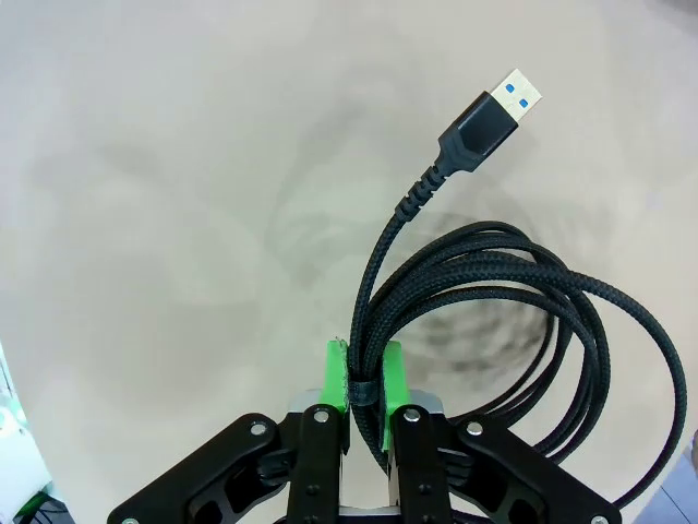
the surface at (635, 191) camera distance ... 17 cm
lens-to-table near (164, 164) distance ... 18 cm
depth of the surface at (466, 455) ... 9 cm
